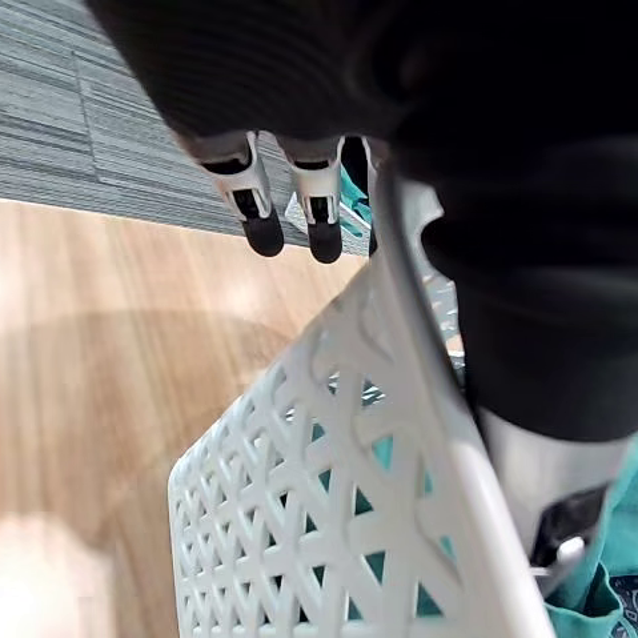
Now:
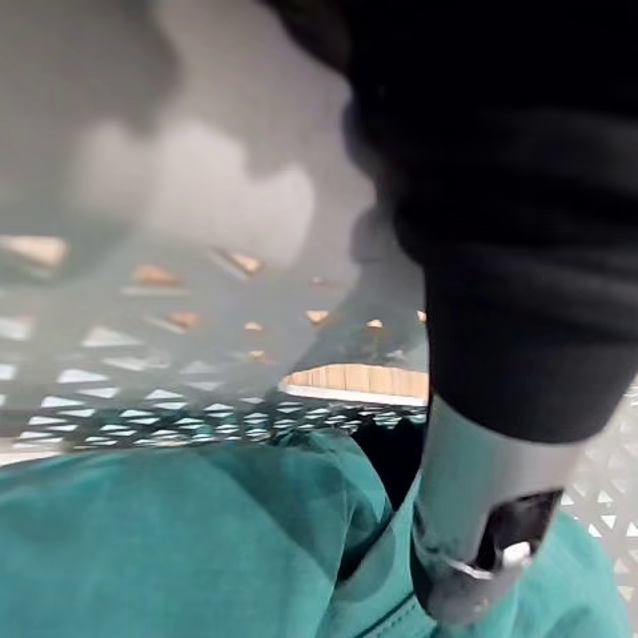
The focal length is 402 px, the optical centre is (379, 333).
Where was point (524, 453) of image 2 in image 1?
moved
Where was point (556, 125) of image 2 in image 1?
on the gripper
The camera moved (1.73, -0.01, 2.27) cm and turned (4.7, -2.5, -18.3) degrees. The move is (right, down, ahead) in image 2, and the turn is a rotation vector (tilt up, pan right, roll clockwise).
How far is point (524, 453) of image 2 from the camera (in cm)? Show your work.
Match in image 1: it moved, so can't triangulate
Depth by eye ≈ 7.2 cm
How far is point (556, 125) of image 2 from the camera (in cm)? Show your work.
Match in image 1: it moves with the camera, so can't triangulate
Depth by eye ≈ 4.0 cm
